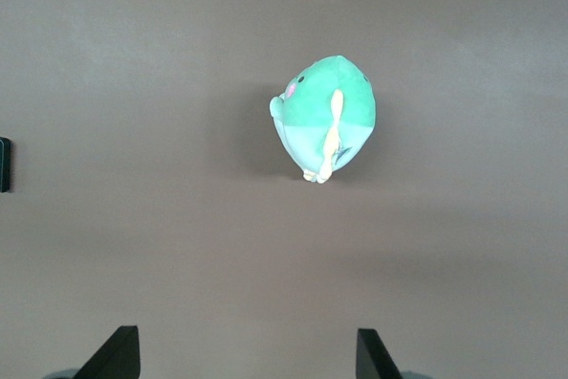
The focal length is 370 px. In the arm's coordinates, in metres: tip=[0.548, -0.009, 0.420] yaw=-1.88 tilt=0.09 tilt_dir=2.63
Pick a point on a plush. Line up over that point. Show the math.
Plush: pixel (323, 115)
Spot straight below the gripper: (271, 185)
Offset right in the image ≈ 0.059 m
Offset up in the image ≈ 0.101 m
Image right, in the arm's axes = (cos(yaw), sin(yaw)) = (cos(-1.88), sin(-1.88)) = (-0.304, -0.953)
Image up, in the arm's axes = (-sin(yaw), cos(yaw)) = (0.953, -0.304)
Move = offset right × image right + offset up × image up = 0.059 × (-0.304, -0.953) + 0.101 × (0.953, -0.304) = (0.078, -0.087) m
New position = tip + move = (0.548, -0.009) + (0.078, -0.087) = (0.626, -0.096) m
Distance to move = √(0.078² + (-0.087)²) = 0.117 m
Lined up before moving (within 0.02 m)? 0.117 ≥ 0.02, so no
